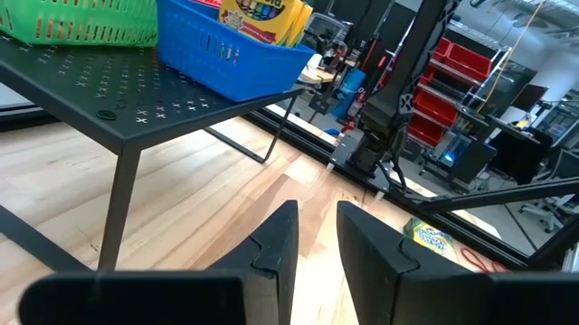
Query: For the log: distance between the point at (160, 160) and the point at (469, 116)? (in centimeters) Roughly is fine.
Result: 378 centimeters
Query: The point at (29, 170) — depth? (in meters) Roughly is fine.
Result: 0.28 meters
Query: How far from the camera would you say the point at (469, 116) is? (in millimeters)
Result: 3378 millimeters
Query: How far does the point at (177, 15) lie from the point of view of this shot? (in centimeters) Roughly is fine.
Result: 24 centimeters
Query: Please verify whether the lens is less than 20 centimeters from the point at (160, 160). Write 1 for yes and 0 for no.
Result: 0
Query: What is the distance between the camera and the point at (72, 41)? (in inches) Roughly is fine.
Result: 8 inches
